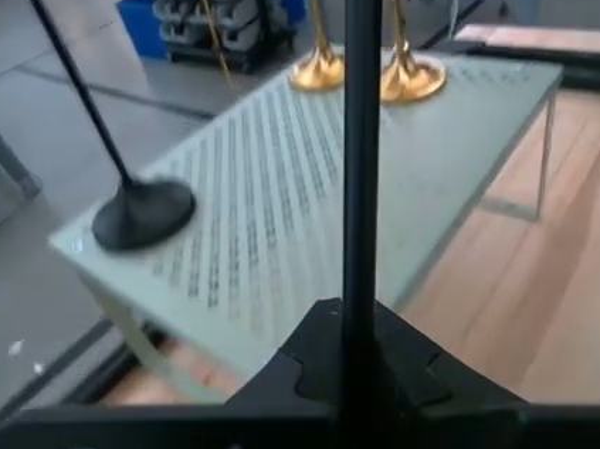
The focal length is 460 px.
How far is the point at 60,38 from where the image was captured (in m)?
0.231

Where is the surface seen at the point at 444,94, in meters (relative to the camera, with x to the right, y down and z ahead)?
(0.109, -0.098, 0.346)

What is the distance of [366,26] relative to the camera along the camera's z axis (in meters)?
0.073

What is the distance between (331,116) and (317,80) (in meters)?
0.057

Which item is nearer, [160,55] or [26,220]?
[26,220]

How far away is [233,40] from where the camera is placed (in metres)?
2.868

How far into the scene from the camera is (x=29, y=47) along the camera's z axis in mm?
4042

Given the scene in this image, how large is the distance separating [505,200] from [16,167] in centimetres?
252.2

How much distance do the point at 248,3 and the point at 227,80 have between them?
469 millimetres

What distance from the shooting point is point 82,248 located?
290 millimetres

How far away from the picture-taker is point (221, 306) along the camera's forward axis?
231mm

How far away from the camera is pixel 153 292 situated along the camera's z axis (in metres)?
0.248

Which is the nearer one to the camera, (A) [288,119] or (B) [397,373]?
(B) [397,373]

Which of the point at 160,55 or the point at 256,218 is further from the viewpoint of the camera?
the point at 160,55

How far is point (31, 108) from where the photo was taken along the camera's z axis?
322.8 cm

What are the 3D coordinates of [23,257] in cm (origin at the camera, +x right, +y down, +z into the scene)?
(-118.4, 14.0, 196.5)

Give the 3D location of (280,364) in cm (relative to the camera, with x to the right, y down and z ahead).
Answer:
(-0.3, 2.2, 7.0)

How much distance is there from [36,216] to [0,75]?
7.946 feet

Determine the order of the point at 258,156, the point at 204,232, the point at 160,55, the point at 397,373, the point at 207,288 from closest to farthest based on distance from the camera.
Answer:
1. the point at 397,373
2. the point at 207,288
3. the point at 204,232
4. the point at 258,156
5. the point at 160,55

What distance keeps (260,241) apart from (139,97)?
310.9 cm

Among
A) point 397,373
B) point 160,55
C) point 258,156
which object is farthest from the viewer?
point 160,55

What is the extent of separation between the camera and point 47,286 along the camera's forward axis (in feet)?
5.876

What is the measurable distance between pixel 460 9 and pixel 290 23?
1152 mm
